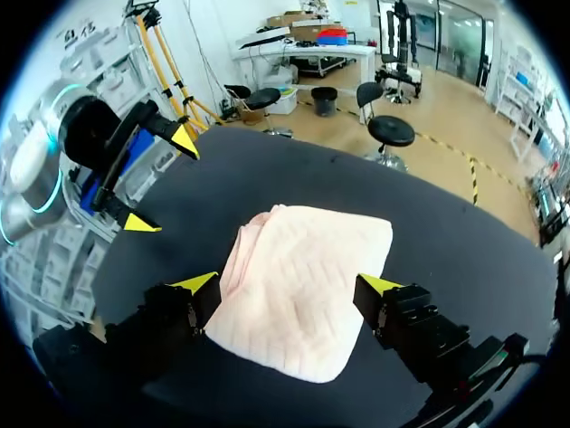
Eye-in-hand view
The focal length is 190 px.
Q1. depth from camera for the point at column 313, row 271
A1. Roughly 21.9 cm

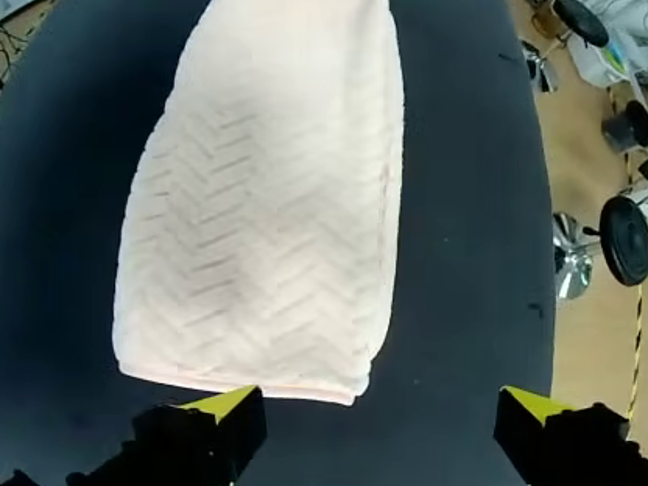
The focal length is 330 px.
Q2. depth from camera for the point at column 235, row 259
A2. Roughly 19.6 cm

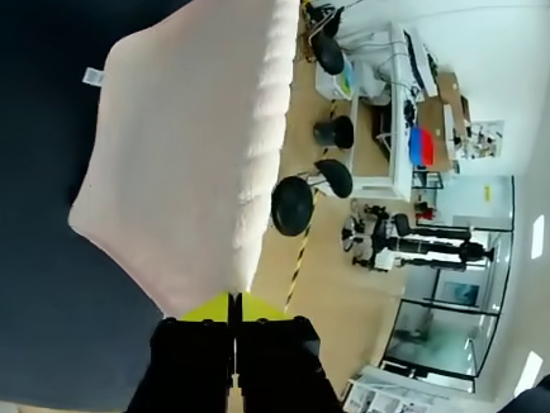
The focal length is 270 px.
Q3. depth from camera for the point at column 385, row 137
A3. Roughly 283.6 cm

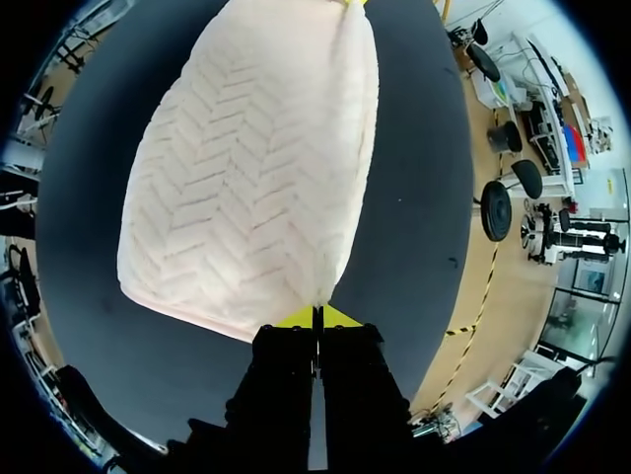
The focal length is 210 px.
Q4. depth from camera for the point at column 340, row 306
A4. Roughly 18.1 cm

